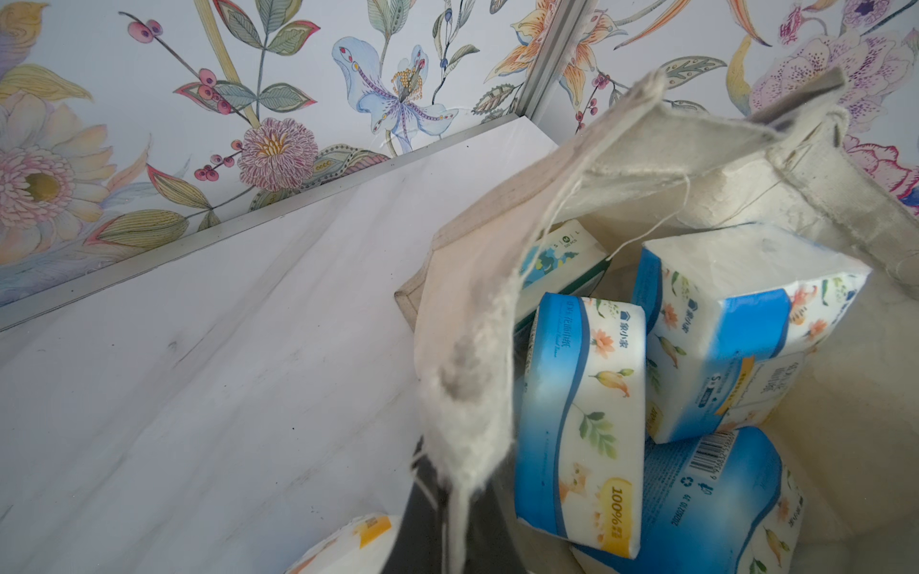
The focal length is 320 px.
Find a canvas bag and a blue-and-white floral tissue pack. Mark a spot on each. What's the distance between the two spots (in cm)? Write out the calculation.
Canvas bag: at (767, 168), depth ≈ 17.4 cm
Blue-and-white floral tissue pack: at (745, 293), depth ≈ 17.1 cm
Difference in the image plane ≈ 6.5 cm
Depth difference = 17.4 - 17.1 = 0.3 cm
Straight-line distance = √(difference in the image plane² + depth difference²) = √(6.5² + 0.3²) = 6.5 cm
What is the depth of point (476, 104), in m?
0.551
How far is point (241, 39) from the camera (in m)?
0.270
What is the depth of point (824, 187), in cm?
17.0
